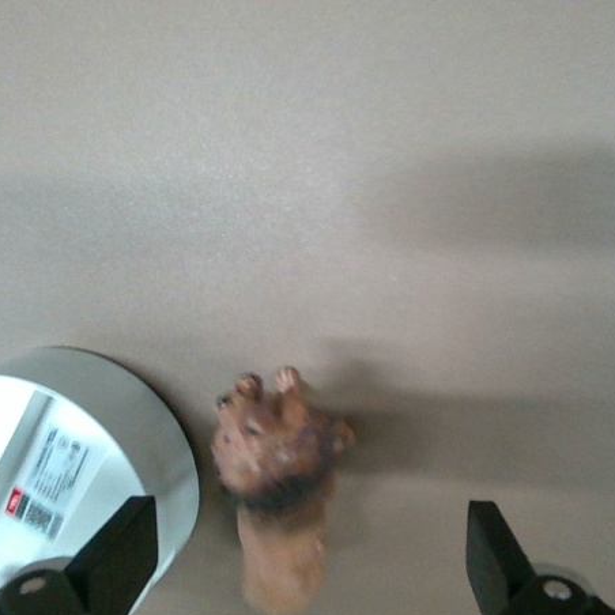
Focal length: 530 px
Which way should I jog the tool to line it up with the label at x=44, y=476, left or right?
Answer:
left
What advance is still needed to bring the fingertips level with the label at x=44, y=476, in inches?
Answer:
1.6
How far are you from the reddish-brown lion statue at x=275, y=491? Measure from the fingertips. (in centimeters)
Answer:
3.0
